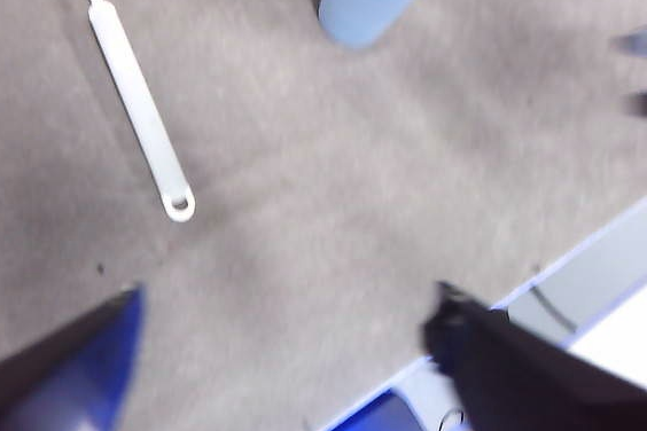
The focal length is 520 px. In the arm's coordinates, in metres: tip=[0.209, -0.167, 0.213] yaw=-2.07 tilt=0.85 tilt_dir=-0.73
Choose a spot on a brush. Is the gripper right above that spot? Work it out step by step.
Brush: at (131, 92)
Going straight down, the gripper lands at: (202, 390)
Error right in the image ≈ -0.064 m
Error up in the image ≈ 0.187 m
Image right, in the arm's axes = (cos(yaw), sin(yaw)) = (cos(-2.07), sin(-2.07)) = (-0.479, -0.878)
Image up, in the arm's axes = (-sin(yaw), cos(yaw)) = (0.878, -0.479)
Move = error right × image right + error up × image up = -0.064 × (-0.479, -0.878) + 0.187 × (0.878, -0.479) = (0.195, -0.033) m
Goal = tip + move = (0.209, -0.167) + (0.195, -0.033) = (0.404, -0.200) m
Distance to move = √(0.195² + (-0.033)²) = 0.198 m
Lined up (within 0.02 m)? 0.198 ≥ 0.02, so no
